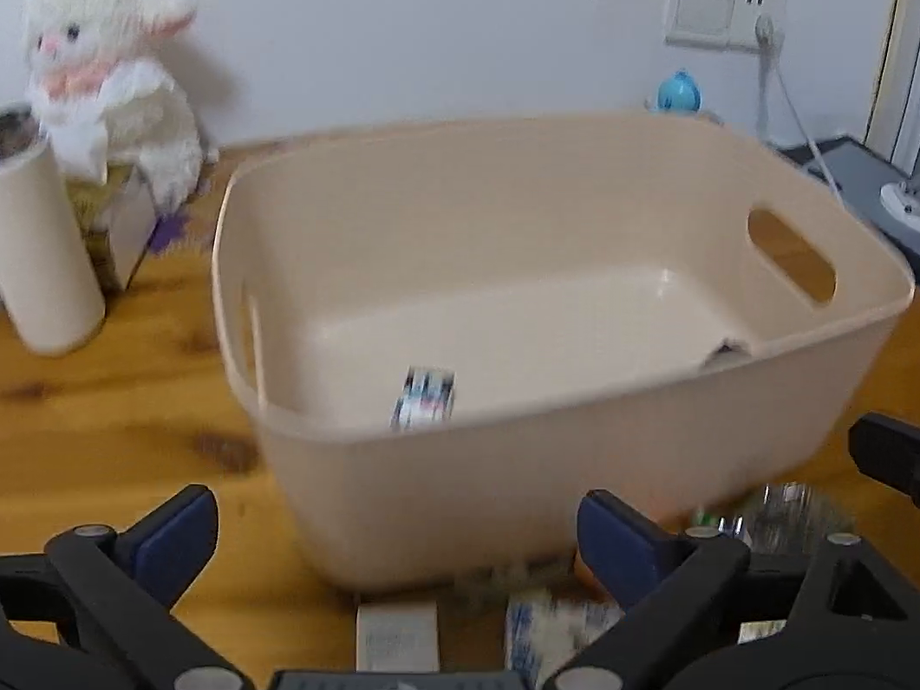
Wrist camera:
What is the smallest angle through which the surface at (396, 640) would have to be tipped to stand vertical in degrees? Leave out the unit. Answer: 89
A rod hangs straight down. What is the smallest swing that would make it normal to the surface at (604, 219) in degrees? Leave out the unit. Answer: 84
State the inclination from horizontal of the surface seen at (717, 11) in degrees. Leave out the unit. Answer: 89
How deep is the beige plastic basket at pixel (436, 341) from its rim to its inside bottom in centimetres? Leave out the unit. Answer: 11.4
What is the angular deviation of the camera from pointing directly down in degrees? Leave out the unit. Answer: 48
